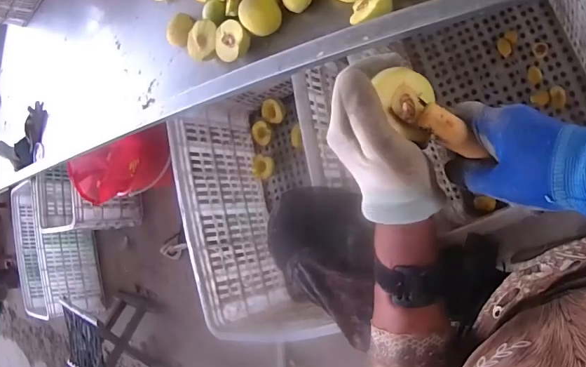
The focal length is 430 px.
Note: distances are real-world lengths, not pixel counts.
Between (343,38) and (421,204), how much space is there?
0.241 metres

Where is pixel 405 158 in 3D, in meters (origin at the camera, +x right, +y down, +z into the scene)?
(0.074, -0.016, 0.279)

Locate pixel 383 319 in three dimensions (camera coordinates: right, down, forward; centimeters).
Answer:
(7.1, 11.4, 34.2)

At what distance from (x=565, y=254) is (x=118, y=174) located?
3.126ft

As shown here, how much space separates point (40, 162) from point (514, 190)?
1155mm

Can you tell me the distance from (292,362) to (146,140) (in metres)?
0.662

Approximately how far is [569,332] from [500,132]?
16.2 centimetres

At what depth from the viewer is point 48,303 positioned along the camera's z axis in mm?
1298

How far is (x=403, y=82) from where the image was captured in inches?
11.52

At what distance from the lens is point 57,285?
1.357 m

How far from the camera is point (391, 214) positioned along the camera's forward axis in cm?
30.5

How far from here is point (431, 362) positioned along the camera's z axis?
1.070ft

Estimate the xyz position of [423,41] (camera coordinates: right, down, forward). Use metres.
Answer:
(0.266, -0.292, 0.828)

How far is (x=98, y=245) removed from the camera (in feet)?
5.045

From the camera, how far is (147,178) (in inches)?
42.68

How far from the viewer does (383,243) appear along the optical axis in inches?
12.73

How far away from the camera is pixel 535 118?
0.822ft
